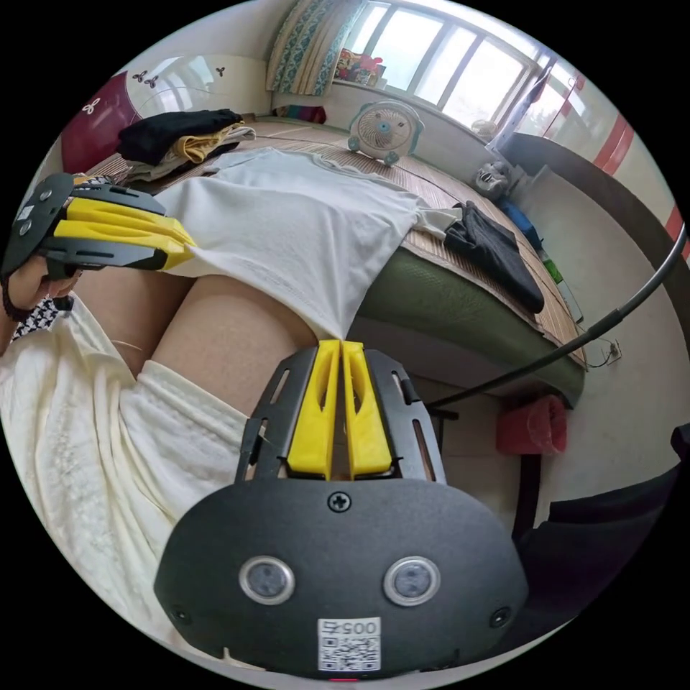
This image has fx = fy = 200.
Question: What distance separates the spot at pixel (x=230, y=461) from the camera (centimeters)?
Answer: about 11.6 centimeters

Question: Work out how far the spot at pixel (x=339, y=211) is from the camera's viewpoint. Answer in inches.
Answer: about 10.2 inches

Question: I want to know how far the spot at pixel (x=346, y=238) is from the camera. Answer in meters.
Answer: about 0.269 meters

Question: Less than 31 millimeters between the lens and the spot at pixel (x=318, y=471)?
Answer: no

